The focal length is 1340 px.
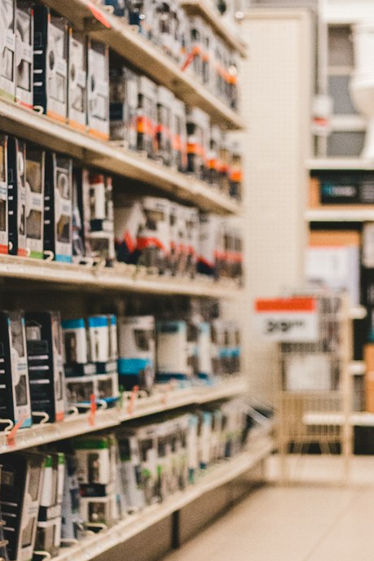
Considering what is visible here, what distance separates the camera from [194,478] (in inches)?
214

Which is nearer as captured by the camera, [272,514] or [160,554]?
[160,554]

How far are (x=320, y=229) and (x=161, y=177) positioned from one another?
4413 millimetres

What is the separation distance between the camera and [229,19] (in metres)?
6.36

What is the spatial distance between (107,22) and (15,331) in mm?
1137

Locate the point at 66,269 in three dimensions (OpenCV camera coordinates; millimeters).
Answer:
(-327, -29, 3655)

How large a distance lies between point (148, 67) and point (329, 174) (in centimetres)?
421

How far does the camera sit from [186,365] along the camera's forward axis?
17.6 feet

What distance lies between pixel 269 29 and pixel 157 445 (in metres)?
4.83

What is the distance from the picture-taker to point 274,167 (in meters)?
8.89

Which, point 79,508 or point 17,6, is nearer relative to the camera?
point 17,6

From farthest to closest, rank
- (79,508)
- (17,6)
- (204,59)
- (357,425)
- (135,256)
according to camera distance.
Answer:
(357,425), (204,59), (135,256), (79,508), (17,6)

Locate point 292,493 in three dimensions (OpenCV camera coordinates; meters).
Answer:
(0.55, 1.11, 6.91)

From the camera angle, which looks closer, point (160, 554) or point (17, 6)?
point (17, 6)

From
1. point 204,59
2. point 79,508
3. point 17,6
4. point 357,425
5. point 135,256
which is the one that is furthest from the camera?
point 357,425

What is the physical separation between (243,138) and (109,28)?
4.86 meters

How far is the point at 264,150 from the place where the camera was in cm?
891

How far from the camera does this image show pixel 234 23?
6.51 metres

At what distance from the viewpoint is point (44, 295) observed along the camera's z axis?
183 inches

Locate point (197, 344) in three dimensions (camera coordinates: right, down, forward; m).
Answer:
(0.05, 0.27, 5.65)

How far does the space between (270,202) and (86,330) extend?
5039 millimetres

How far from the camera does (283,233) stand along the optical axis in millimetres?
8841

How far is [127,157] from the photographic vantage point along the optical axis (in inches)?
168
